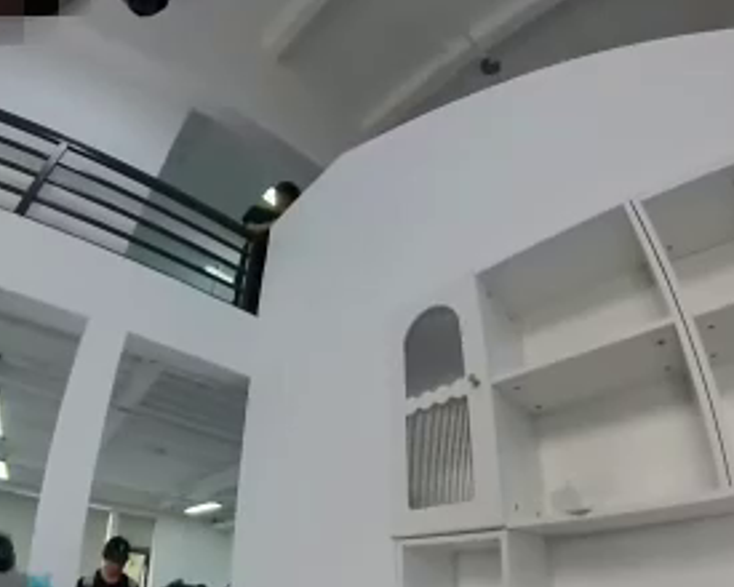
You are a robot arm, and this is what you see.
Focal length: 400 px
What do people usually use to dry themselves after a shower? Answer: A towel
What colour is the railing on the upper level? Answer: The railing is black.
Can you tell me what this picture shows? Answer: It is a tilted view of a bright indoor space with white walls, white shelving with a small arched door, an upper level with a dark railing, and a few people around.
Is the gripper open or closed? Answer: I can't tell, because no gripper is clearly visible in the photo.
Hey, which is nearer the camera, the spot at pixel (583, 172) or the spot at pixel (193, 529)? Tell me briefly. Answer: Pretty sure it's the spot at pixel (583, 172).
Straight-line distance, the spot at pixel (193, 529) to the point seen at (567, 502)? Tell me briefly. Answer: Roughly 6.32 metres.
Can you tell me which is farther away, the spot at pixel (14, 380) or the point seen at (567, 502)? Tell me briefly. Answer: The spot at pixel (14, 380) is the more distant one.
